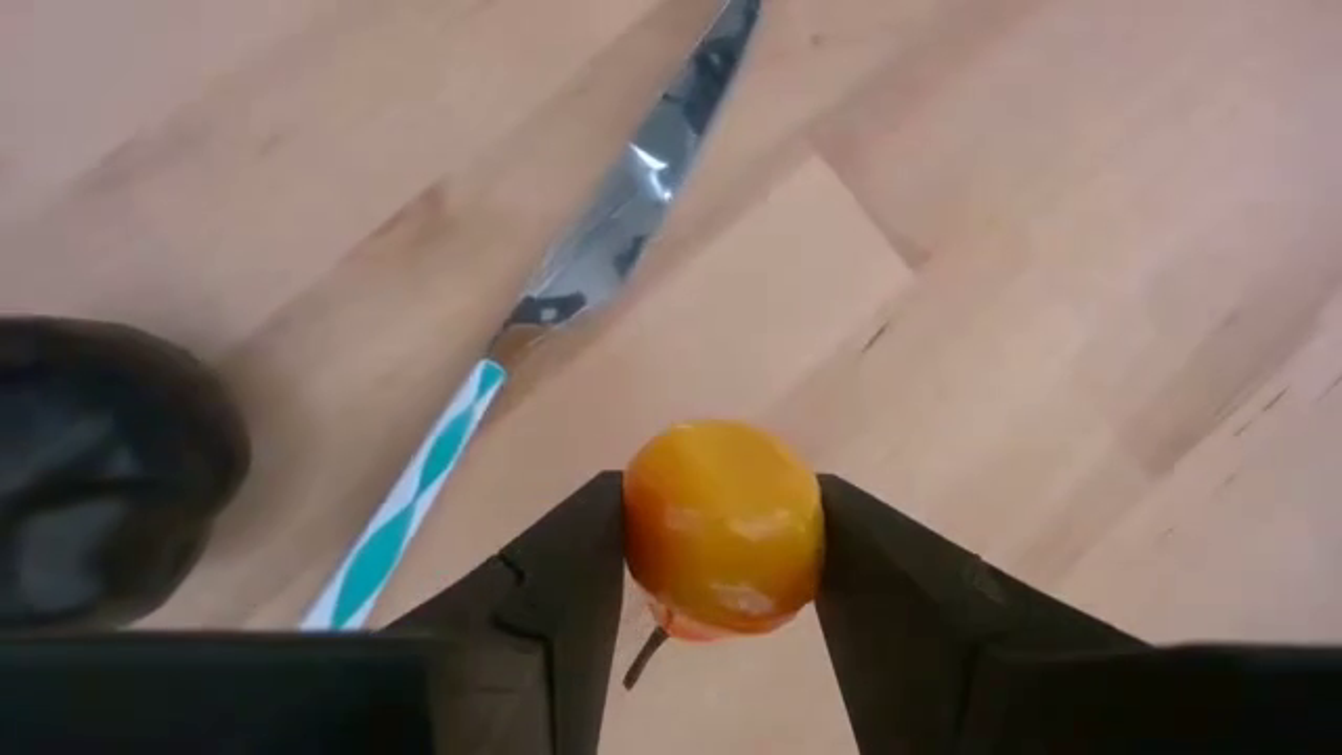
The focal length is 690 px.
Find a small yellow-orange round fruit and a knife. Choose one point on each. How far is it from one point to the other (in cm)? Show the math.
Small yellow-orange round fruit: at (724, 514), depth ~ 8.5 cm
Knife: at (590, 263), depth ~ 16.1 cm
Offset across the image ~ 5.1 cm
Depth offset = 16.1 - 8.5 = 7.6 cm
Straight-line distance = sqrt(offset across the image**2 + depth offset**2) = sqrt(5.1**2 + 7.6**2) = 9.2 cm
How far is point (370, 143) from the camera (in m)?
0.152
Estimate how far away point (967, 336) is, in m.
0.181
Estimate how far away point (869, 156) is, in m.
0.174
